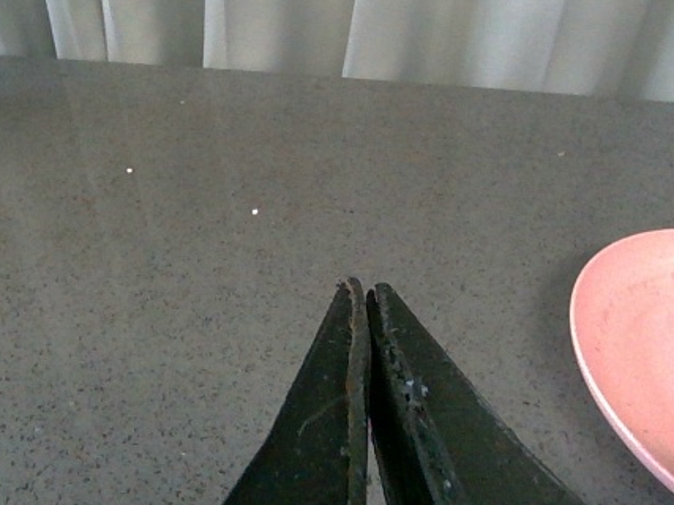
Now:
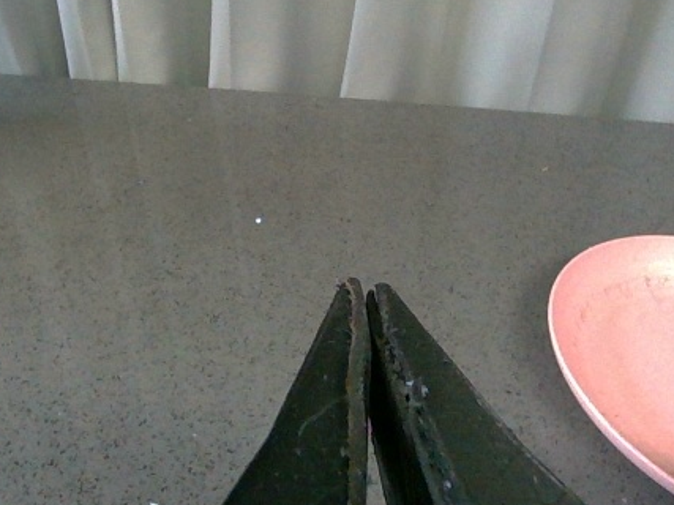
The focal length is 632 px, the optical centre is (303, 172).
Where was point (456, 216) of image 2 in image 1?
[467, 207]
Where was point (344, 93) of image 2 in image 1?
[347, 73]
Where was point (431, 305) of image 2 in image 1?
[441, 305]
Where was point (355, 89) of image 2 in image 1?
[358, 68]
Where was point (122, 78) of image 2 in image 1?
[112, 58]
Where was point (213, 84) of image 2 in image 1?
[208, 64]
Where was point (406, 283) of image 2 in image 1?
[414, 280]
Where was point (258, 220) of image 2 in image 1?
[254, 211]
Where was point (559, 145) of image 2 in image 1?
[575, 129]
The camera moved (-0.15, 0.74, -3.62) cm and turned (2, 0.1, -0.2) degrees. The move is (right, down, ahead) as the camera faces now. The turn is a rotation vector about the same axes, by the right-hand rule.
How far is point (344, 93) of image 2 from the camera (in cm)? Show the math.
In image 1: (347, 73)
Lens distortion: small
Corrected for the turn = (347, 73) rotated by (-2, -0.1, 0.2) degrees = (346, 96)
Parallax in y = 96 - 93 = 3 px, too small to triangulate
Estimated depth ≈ 73.5 cm
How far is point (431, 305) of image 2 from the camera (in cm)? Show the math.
In image 1: (441, 305)
Lens distortion: small
Corrected for the turn = (441, 305) rotated by (-2, -0.1, 0.2) degrees = (440, 329)
Parallax in y = 329 - 305 = 24 px
Pixels from centre = 329 - 172 = 157 px
Depth = (focal length * move down - pixels from centre * move ahead) / parallax = (632 * 0.74 - 157 * (-3.62)) / 24 = (467.68 - (-568.34)) / 24 = 1036.02 / 24 = 43.2 cm
